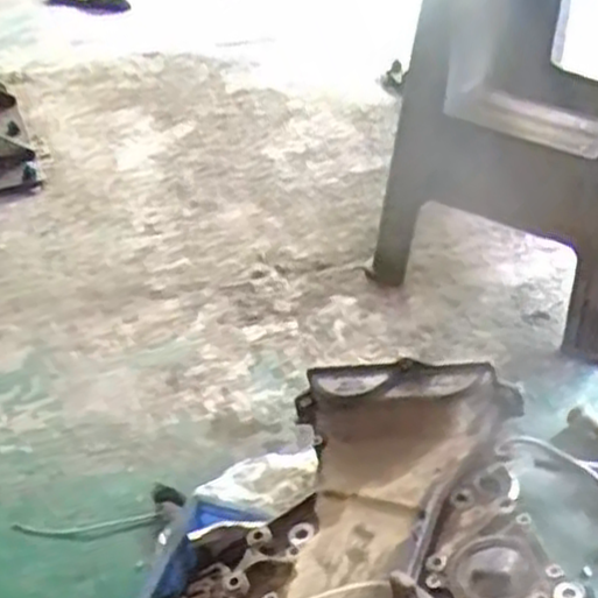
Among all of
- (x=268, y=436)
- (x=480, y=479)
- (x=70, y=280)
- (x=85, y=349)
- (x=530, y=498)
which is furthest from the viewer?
(x=70, y=280)

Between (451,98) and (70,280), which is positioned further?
(70,280)

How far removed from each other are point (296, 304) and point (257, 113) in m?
0.671

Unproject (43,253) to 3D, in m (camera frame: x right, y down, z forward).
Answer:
(-0.439, -0.075, 1.624)

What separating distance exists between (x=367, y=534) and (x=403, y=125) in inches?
28.95

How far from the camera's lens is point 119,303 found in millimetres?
1543

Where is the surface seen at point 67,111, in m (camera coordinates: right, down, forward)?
(-0.472, -0.378, 1.961)

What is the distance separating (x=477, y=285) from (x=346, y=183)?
0.439m

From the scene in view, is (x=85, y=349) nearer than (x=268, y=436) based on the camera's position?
No

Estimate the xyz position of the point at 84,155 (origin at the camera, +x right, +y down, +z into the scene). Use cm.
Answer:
(-43.3, -28.5, 193.1)

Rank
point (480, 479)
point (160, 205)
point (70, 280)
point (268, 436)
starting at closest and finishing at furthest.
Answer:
point (480, 479) → point (268, 436) → point (70, 280) → point (160, 205)

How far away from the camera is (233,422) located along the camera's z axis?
1294 millimetres

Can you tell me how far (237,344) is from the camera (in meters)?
1.424

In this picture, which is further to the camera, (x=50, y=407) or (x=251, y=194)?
(x=251, y=194)

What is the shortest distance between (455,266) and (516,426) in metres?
0.397

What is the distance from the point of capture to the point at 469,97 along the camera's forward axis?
1.387 metres

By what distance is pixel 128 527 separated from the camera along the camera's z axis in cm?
114.8

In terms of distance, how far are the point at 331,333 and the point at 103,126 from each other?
2.667 ft

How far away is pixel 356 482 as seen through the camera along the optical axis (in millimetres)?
924

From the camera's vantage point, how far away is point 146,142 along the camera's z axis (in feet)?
6.530

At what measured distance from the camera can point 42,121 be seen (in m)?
1.922

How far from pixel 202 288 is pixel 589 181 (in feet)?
2.067

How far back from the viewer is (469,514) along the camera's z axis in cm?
86.7
